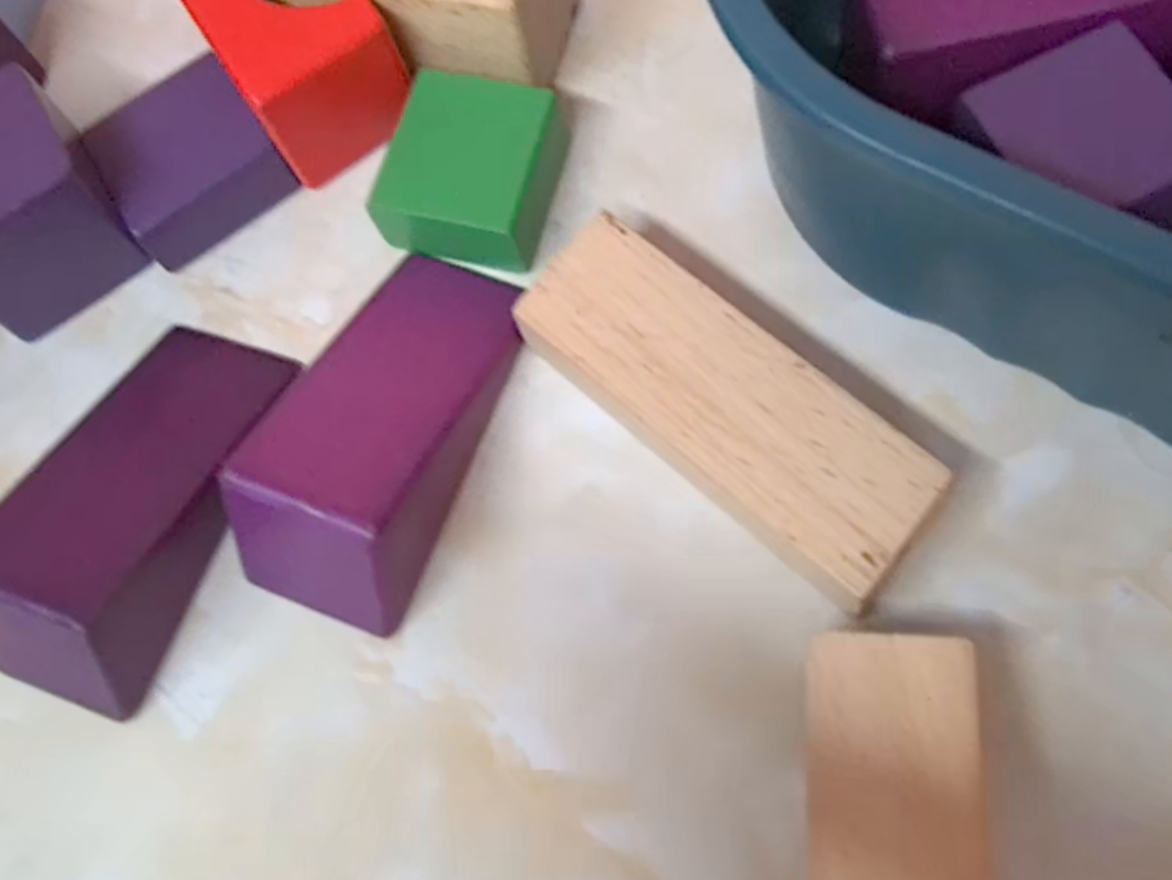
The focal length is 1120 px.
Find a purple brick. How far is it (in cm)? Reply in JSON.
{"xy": [75, 573], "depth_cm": 17.7}
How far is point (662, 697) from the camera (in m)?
0.180
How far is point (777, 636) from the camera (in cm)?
18.2
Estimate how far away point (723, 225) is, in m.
0.215
